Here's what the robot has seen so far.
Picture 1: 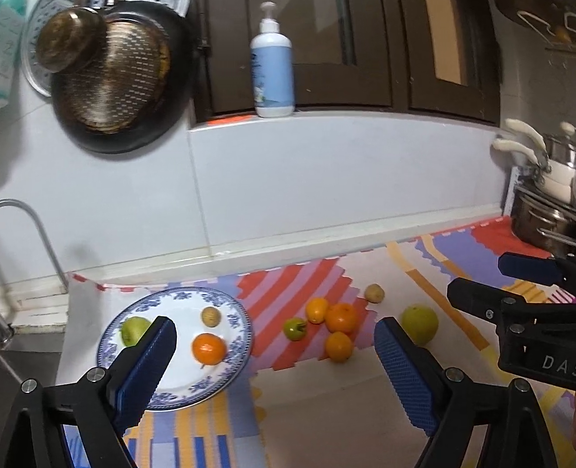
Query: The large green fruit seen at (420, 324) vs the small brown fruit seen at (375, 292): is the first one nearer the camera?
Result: Yes.
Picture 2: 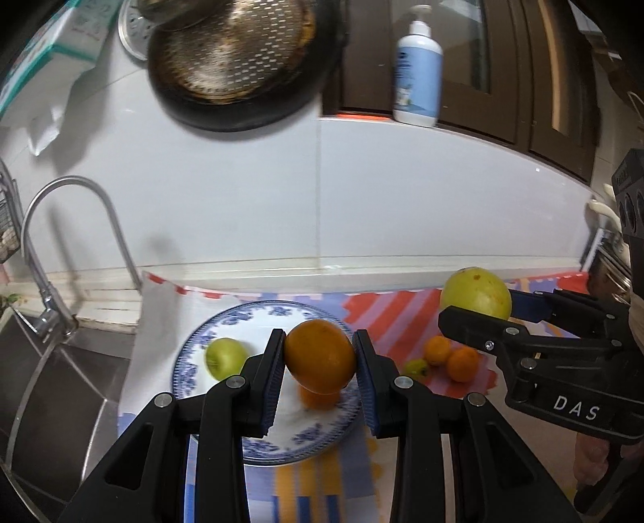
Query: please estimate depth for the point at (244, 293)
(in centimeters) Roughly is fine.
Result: 35 cm.
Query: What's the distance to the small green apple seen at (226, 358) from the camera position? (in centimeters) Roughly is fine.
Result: 23 cm.
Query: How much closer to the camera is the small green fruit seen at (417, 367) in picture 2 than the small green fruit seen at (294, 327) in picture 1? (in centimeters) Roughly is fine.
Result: 7 cm.
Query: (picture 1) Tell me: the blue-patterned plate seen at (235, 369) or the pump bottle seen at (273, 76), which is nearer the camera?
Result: The blue-patterned plate.
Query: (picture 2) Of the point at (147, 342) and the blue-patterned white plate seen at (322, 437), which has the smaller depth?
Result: The blue-patterned white plate seen at (322, 437).
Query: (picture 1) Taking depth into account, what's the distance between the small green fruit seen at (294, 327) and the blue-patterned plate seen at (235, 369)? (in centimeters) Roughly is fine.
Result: 9 cm.
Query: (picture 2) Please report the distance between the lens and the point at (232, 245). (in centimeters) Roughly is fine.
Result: 33 cm.
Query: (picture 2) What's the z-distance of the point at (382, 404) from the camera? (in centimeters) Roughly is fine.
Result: 7 cm.
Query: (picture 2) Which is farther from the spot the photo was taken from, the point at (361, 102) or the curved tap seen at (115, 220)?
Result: The point at (361, 102).
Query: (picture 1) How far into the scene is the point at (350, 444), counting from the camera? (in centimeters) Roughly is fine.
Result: 19 cm.
